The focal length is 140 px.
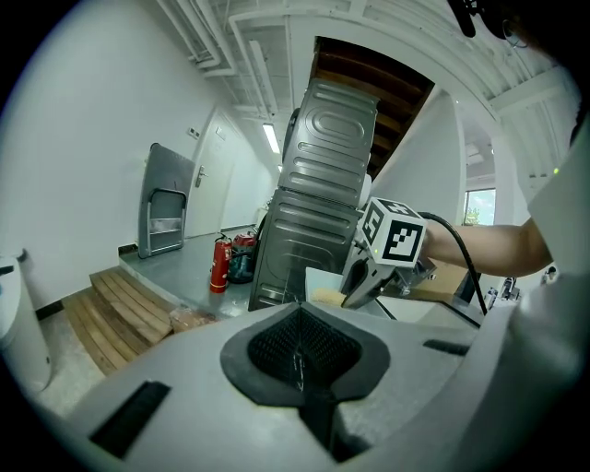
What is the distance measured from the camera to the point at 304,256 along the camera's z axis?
79.6 centimetres

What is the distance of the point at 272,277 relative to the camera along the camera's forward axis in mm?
819

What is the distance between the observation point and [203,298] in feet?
2.896

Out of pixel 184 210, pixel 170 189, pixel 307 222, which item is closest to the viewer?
pixel 307 222

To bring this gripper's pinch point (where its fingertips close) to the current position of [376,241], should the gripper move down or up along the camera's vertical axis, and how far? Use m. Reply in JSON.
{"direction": "up", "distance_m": 0.045}

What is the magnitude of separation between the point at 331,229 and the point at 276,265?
383 mm

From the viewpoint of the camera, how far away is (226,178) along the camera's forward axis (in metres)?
2.490

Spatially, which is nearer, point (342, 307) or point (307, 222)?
point (342, 307)

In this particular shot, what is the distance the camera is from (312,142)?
708mm

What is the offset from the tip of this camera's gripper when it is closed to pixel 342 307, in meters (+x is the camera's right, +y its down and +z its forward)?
(0.078, 0.082, 0.126)

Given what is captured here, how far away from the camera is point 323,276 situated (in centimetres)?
38.9

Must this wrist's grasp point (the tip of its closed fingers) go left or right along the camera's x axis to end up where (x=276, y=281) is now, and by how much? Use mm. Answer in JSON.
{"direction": "left", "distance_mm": 132}

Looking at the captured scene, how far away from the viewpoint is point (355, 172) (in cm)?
72.8

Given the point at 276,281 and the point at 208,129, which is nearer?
the point at 276,281

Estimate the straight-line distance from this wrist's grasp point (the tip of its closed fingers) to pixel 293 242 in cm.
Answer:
67.5

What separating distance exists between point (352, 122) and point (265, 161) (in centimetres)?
396.6

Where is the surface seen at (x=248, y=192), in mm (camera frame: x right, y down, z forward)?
(-1313, -1169, 3617)

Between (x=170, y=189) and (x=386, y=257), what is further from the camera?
(x=170, y=189)

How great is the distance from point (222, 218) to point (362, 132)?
288.3cm

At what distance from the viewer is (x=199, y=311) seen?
753 mm

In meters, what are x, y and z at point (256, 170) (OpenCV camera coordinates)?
(-1.137, -1.860, 3.709)

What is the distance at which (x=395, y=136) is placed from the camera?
4.495ft

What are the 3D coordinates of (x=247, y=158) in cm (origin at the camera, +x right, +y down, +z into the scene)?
(-118.7, -186.7, 303.8)

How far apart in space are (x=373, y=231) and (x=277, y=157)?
169.65 inches

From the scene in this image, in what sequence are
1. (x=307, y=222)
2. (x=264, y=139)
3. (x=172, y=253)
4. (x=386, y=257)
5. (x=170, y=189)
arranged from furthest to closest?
(x=264, y=139), (x=172, y=253), (x=170, y=189), (x=307, y=222), (x=386, y=257)

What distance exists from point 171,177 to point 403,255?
1.881 metres

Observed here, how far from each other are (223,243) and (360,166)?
3.446ft
